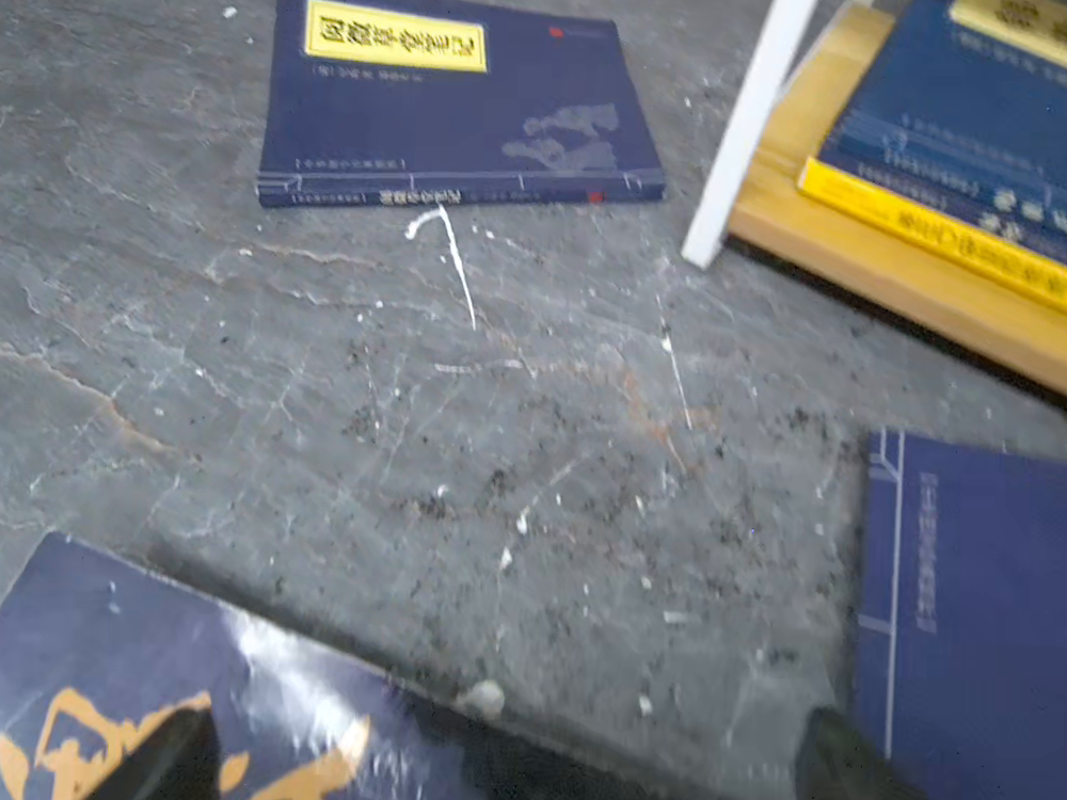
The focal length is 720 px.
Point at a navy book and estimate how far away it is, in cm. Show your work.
Position in the image: (434, 99)
Edges: (269, 87), (648, 129)
Size in pixels = sqrt((648 - 269)^2 + (129 - 87)^2) = 381 px
Real size: about 18.5 cm
Depth = focal length * real size / size in pixels = 720 * 18.5 / 381 = 35.0 cm
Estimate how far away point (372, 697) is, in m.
0.176
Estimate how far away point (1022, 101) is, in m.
0.276
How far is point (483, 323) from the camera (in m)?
0.284
